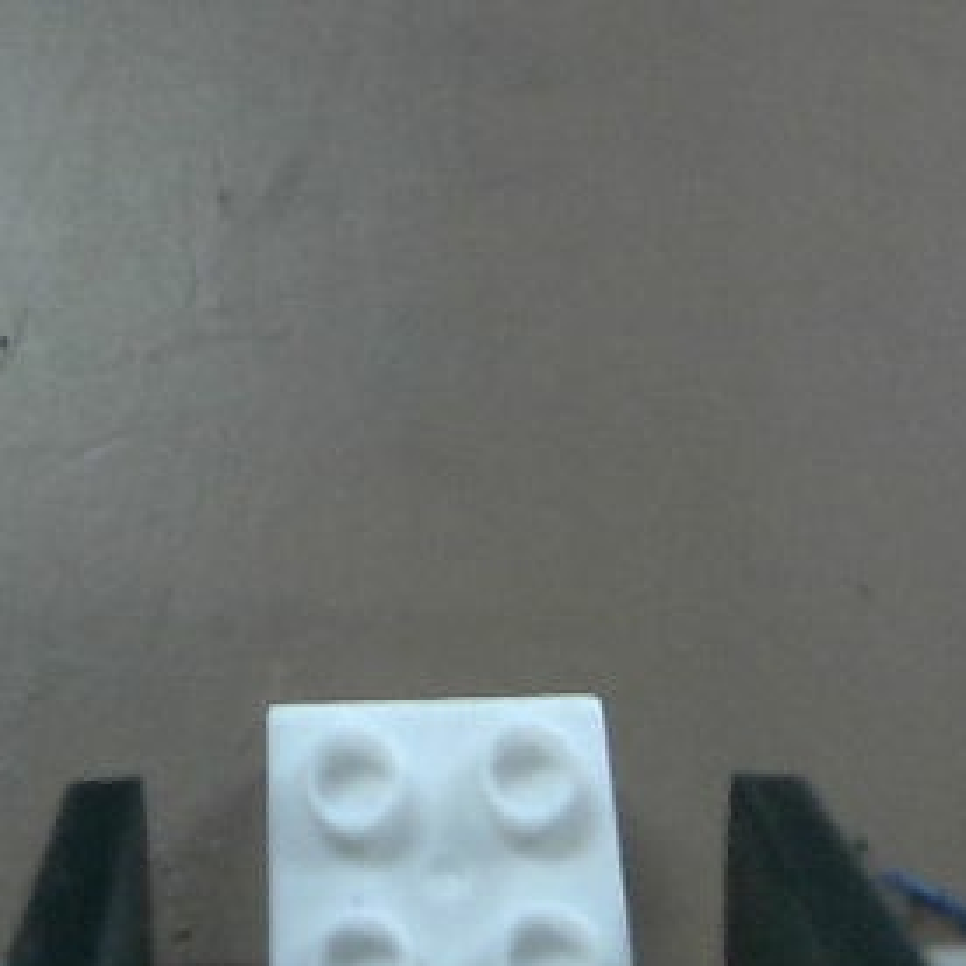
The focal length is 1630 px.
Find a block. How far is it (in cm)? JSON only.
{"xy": [453, 953], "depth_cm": 14.2}
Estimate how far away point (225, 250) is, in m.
0.202
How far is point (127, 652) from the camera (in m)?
0.177
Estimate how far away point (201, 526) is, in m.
0.184
